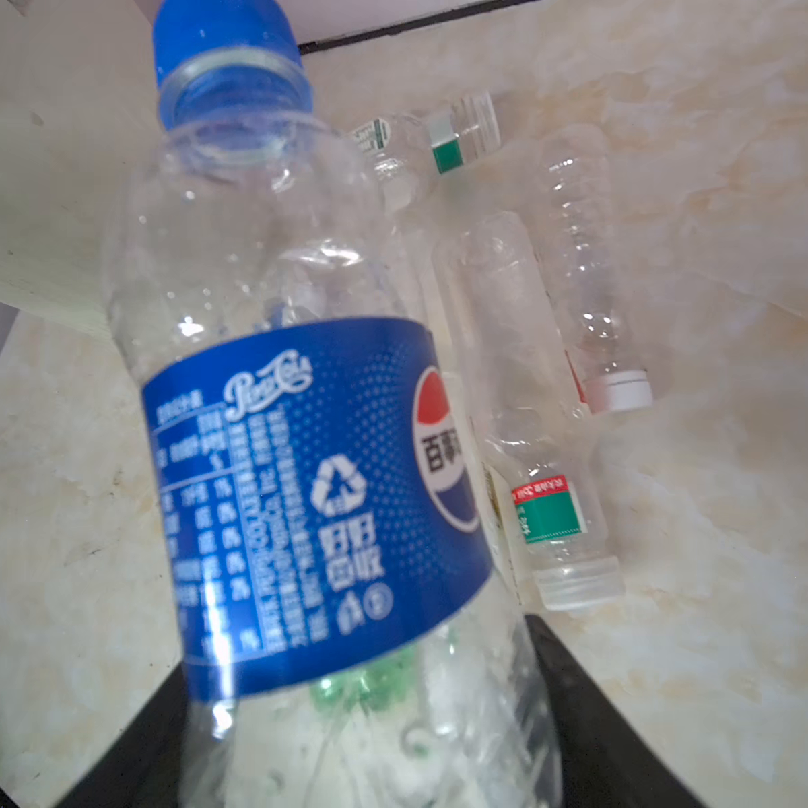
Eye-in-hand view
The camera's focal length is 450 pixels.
1. What's the green-and-white label at 545,500's width?
3.0 cm
2. Say the depth of the squarish bottle at 330,604.
5.5 cm
3. Give an estimate of the distance between the green-and-white label at 545,500 and the squarish bottle at 330,604.
19.8 cm
4. Can you tell how far the green-and-white label at 545,500 is from the camera?
22.8 cm
